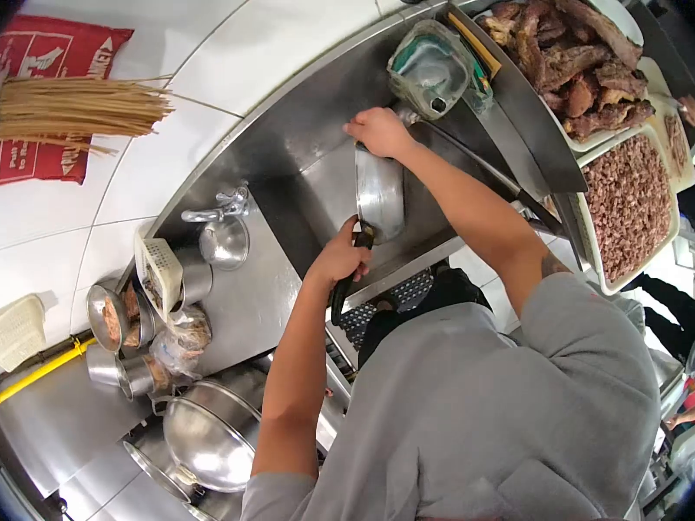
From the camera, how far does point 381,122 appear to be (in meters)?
0.404

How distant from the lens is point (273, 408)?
298 mm

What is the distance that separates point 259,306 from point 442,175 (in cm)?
50.8

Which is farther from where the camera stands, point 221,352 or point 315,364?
point 221,352

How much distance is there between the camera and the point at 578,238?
0.407m

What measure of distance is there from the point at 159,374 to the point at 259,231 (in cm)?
65.1

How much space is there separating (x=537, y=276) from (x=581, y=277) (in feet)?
0.186

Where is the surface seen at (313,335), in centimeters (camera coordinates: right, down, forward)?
(-4.8, 10.7, 37.1)

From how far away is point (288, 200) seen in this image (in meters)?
0.664

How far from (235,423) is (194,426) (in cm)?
17.7

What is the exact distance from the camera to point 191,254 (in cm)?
66.9

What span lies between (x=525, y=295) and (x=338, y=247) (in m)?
0.289

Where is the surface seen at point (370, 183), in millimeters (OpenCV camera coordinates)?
(40, -133, 451)

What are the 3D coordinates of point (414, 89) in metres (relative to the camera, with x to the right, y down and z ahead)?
(0.114, -0.290, 0.378)

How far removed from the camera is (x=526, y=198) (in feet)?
1.371

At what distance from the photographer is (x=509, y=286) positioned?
295mm

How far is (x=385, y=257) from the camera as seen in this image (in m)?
0.770

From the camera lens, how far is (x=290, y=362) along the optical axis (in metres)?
0.338

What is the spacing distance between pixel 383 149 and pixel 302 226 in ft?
1.126
